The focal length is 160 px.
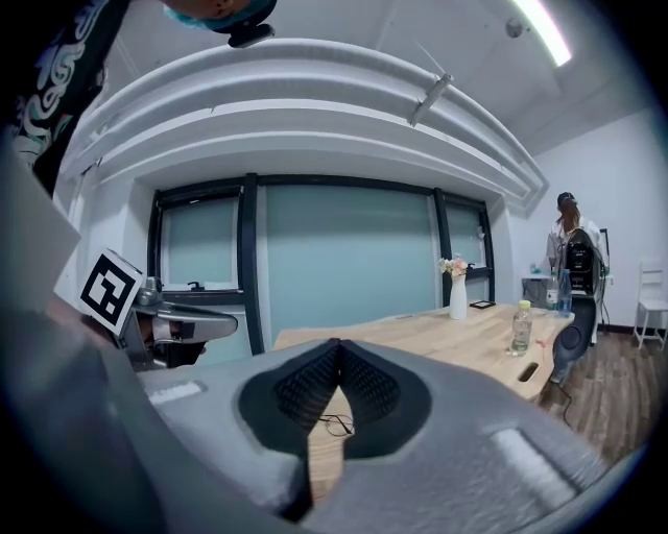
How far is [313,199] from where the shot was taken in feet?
4.037

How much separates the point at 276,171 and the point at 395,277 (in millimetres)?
1313

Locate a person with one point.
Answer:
(567, 217)

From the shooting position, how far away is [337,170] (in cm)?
114.6

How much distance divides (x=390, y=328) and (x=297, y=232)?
0.928 metres

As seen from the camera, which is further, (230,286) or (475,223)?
(475,223)

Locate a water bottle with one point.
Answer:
[520,329]

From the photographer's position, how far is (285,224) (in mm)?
1182

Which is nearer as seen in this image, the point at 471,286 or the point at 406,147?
the point at 406,147

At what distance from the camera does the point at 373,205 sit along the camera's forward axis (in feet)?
4.357

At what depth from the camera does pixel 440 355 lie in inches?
17.52

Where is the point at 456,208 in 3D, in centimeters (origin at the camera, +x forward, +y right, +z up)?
(156.7, 141.8, 65.9)

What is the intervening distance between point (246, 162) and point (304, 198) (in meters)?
0.510

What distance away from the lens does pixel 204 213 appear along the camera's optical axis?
1.043 meters

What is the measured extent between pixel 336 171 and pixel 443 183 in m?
1.047

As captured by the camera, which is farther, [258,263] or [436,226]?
[436,226]

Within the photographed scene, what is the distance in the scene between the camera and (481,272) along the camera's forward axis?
1.575 meters

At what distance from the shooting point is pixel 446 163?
3.724ft

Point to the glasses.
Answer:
[338, 423]

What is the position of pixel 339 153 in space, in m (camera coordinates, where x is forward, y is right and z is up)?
(0.942, 0.017, 0.738)
